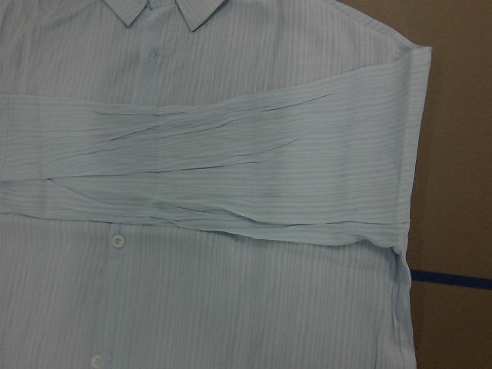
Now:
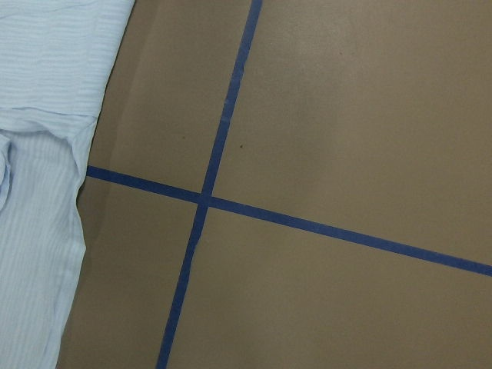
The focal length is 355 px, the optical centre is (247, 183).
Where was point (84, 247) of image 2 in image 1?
[413, 353]
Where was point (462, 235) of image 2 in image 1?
out of view
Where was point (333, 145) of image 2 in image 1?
out of view
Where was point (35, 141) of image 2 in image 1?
[349, 251]
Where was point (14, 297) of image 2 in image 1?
out of view
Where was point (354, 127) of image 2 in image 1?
out of view
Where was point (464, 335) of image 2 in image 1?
out of view
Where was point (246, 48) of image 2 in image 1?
out of view
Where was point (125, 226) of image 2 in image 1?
[446, 326]
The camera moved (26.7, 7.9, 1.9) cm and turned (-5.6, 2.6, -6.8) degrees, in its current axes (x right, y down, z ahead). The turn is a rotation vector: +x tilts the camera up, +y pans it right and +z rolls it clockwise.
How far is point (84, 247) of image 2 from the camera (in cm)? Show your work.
Same point in image 1: (413, 353)
Lens distortion: small
Without the rotation = (413, 353) rotated by (5.6, -2.6, 6.8) degrees = (369, 326)
Shift in x = 369 - 84 = 285 px
Pixels from centre = 369 - 247 = 122 px
Depth = (focal length * move right - pixels from centre * move ahead) / shift = (355 * 26.7 - 122 * 1.9) / 285 = (9478.5 - 231.8) / 285 = 9246.7 / 285 = 32.4 cm
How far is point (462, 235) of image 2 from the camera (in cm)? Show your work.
Same point in image 1: out of view, so can't triangulate
Depth: about 34.4 cm
